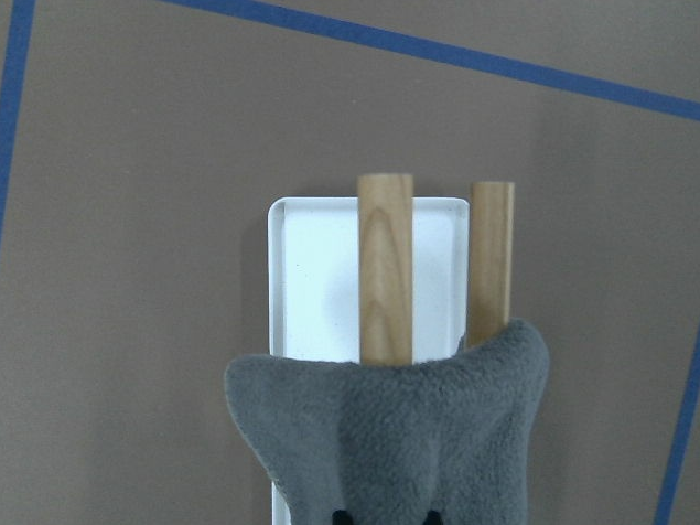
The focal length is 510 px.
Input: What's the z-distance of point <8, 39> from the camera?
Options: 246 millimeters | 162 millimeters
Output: 246 millimeters
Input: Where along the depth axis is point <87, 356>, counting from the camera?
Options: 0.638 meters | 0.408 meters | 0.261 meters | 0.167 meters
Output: 0.261 meters
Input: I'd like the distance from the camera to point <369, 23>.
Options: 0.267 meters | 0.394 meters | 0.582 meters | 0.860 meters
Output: 0.267 meters
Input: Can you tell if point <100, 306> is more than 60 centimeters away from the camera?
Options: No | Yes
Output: No
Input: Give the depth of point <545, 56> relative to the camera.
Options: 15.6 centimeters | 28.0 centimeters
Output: 28.0 centimeters
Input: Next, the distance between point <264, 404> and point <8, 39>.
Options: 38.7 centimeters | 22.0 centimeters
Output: 22.0 centimeters
